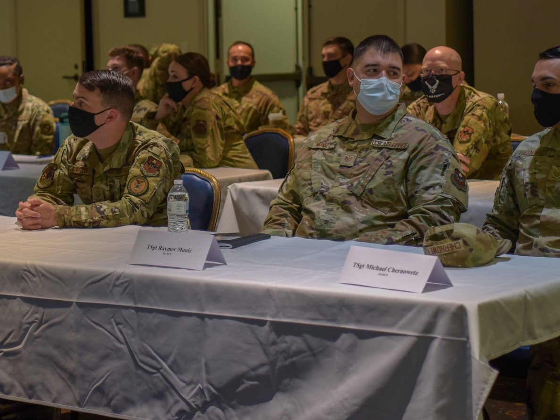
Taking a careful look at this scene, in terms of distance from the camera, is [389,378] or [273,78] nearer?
[389,378]

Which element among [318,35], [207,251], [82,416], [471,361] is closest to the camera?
[471,361]

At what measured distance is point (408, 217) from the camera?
312cm

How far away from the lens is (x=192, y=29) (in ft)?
32.6

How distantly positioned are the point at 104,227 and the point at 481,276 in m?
1.41

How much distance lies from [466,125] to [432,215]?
1.61 metres

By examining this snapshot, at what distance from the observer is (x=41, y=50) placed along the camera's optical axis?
10.6 metres

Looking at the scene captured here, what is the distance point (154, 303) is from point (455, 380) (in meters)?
0.79

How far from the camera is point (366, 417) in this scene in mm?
2241

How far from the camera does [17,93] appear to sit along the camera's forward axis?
21.5ft

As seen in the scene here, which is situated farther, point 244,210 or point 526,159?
point 244,210

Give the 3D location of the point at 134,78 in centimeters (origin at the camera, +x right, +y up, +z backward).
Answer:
(-102, 92, -713)

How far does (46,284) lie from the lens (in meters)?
2.67

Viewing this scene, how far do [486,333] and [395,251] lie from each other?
1.08 feet

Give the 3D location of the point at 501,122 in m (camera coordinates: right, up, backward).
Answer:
(1.00, 0.39, -4.66)

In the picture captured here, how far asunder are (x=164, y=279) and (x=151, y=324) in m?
0.13

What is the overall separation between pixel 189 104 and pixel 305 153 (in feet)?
7.92

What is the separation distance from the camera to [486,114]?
4.60 meters

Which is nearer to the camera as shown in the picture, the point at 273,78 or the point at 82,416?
the point at 82,416

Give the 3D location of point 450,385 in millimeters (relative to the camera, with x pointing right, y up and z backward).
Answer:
(348, -359, -2116)

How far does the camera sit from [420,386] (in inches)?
84.8

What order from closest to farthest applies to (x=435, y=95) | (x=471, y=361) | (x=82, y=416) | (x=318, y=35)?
(x=471, y=361) < (x=82, y=416) < (x=435, y=95) < (x=318, y=35)

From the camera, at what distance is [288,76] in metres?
10.3
